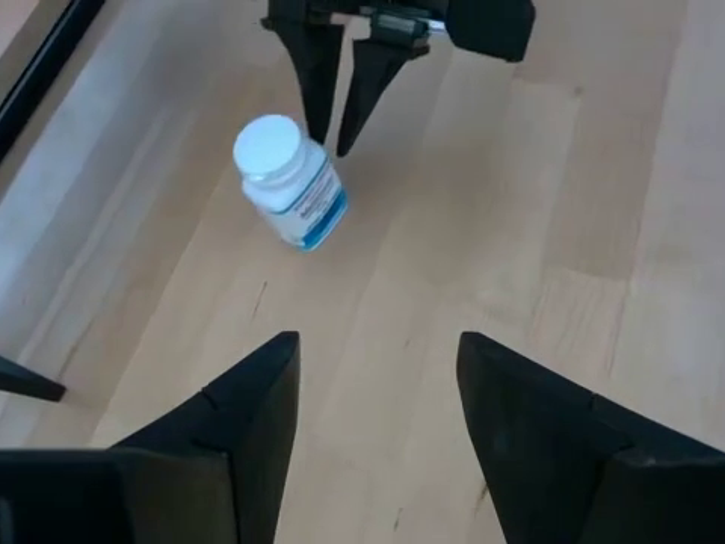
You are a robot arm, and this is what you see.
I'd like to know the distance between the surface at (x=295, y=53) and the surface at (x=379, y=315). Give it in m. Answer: ~0.160 metres
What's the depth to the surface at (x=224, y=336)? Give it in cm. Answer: ~31.7 centimetres
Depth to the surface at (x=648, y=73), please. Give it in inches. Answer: ~12.7 inches
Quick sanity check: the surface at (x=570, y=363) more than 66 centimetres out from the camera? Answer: Nope
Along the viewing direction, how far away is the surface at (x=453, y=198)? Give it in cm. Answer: ~32.0 centimetres
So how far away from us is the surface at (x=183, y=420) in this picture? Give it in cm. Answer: ~6.6 centimetres
